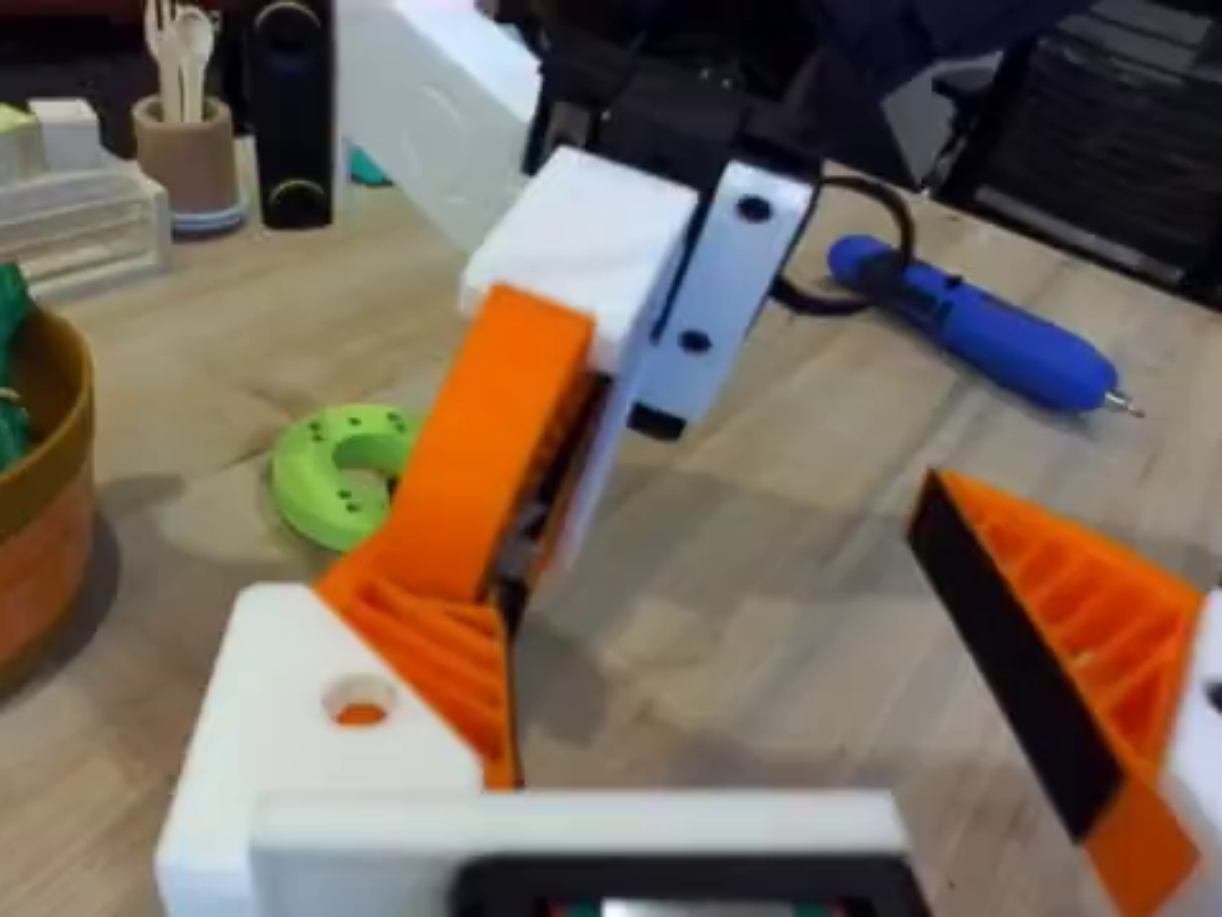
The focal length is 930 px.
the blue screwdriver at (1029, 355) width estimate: 4.2 centimetres.
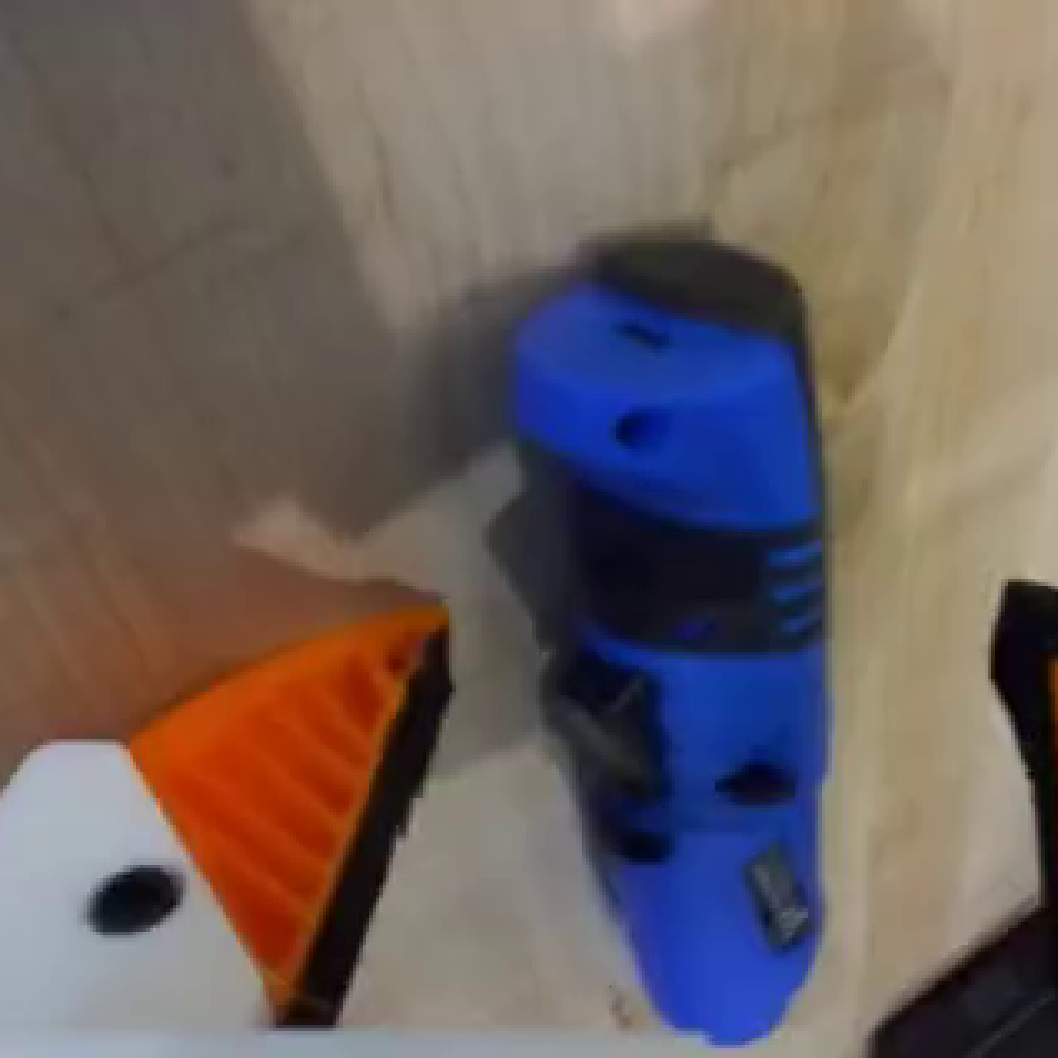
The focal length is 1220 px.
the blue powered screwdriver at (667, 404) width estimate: 4.2 centimetres.
